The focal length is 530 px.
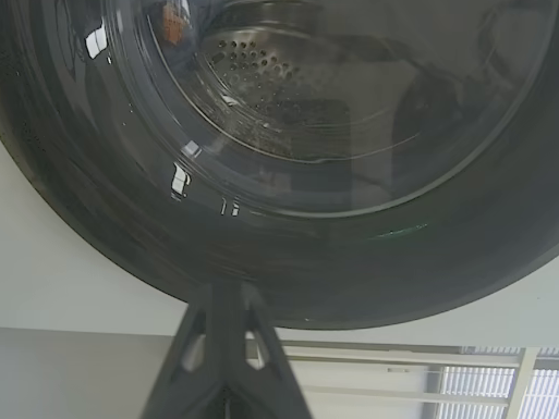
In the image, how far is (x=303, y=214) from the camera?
1.403 ft

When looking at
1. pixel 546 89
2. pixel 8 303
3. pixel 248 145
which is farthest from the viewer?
pixel 8 303

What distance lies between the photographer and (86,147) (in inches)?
15.27

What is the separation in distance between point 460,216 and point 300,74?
160mm

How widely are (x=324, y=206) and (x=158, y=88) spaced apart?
0.527ft

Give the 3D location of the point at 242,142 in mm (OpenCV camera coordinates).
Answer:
(-29, -54, 435)

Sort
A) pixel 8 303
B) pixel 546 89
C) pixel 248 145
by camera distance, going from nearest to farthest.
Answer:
pixel 546 89 → pixel 248 145 → pixel 8 303

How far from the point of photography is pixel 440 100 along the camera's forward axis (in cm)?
38.8

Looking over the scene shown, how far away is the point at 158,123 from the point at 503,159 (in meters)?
0.26

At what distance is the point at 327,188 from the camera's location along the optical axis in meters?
0.43

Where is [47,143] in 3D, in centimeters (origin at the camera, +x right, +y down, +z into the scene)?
(-17.0, -4.9, 38.3)

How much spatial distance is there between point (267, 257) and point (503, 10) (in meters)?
0.24

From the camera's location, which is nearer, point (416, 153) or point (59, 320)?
point (416, 153)

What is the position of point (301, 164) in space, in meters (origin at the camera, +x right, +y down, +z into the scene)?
(0.018, -0.035, 0.429)

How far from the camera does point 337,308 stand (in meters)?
0.44

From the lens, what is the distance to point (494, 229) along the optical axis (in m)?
0.40

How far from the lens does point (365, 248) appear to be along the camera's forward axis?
0.43 metres

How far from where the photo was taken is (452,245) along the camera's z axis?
41.4cm

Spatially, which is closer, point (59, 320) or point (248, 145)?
point (248, 145)

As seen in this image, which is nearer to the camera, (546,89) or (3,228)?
(546,89)

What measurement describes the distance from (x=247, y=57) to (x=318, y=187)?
4.51 inches

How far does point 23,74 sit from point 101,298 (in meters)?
0.24

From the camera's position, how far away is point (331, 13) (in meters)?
0.38
